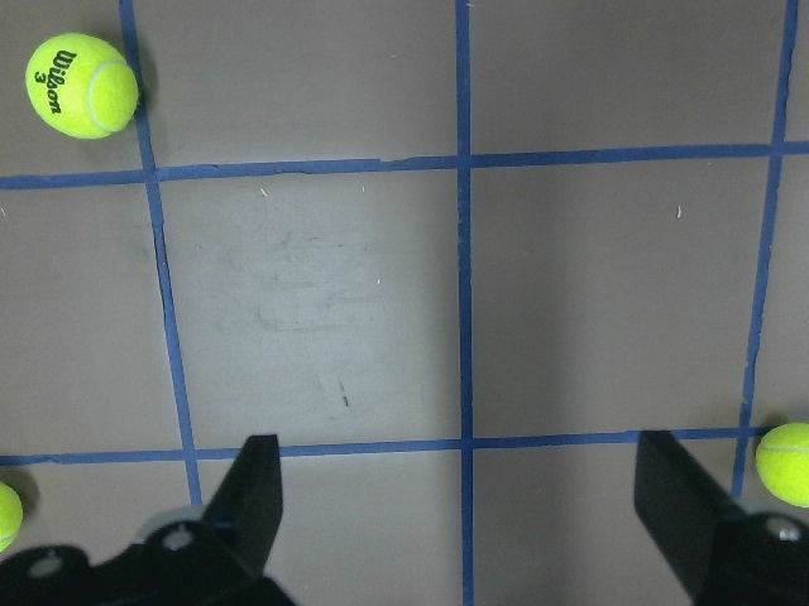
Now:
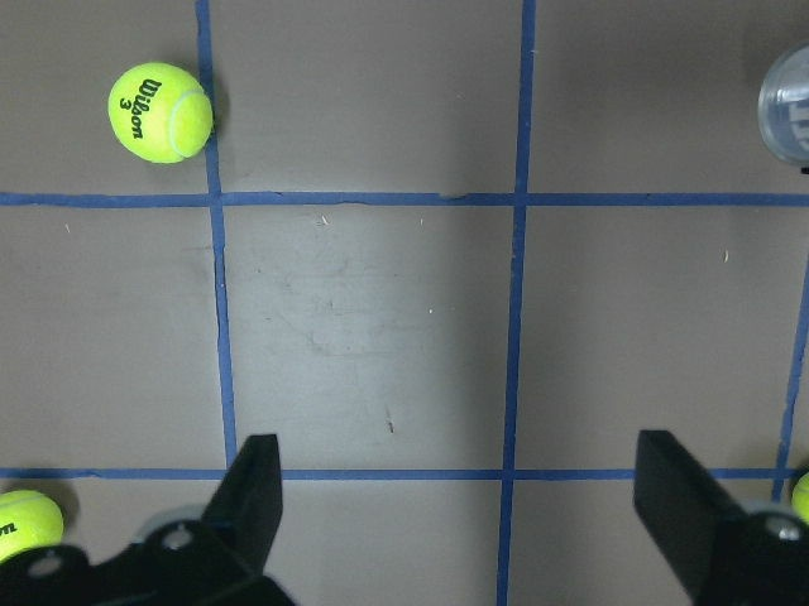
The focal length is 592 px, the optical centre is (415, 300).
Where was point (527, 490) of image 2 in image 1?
[488, 459]
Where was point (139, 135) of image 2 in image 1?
[57, 110]
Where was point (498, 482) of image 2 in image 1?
[458, 452]
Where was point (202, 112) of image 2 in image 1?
[123, 84]
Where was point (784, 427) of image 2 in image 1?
[746, 385]
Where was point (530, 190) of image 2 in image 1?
[473, 151]
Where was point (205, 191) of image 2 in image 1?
[139, 166]
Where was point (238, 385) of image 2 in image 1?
[188, 365]
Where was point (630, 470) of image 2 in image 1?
[590, 434]
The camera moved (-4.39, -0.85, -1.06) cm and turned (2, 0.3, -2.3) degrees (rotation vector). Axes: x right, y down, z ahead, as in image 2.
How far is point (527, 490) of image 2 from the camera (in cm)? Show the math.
In image 1: (488, 459)
Lens distortion: small
Corrected for the turn = (488, 459) rotated by (-2, -0.3, 2.3) degrees = (479, 484)
Parallax in x = 479 - 527 = -48 px
Pixels from centre = 479 - 415 = 64 px
Depth = (focal length * move right - pixels from centre * move ahead) / parallax = (592 * (-4.39) - 64 * (-1.06)) / (-48) = (-2598.88 - (-67.84)) / (-48) = -2531.04 / (-48) = 52.7 cm
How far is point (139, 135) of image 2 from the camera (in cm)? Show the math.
In image 1: (57, 110)
Lens distortion: small
Corrected for the turn = (57, 110) rotated by (-2, -0.3, 2.3) degrees = (64, 118)
Parallax in x = 64 - 139 = -75 px
Pixels from centre = 64 - 415 = -351 px
Depth = (focal length * move right - pixels from centre * move ahead) / parallax = (592 * (-4.39) - (-351) * (-1.06)) / (-75) = (-2598.88 - 372.06) / (-75) = -2970.94 / (-75) = 39.6 cm
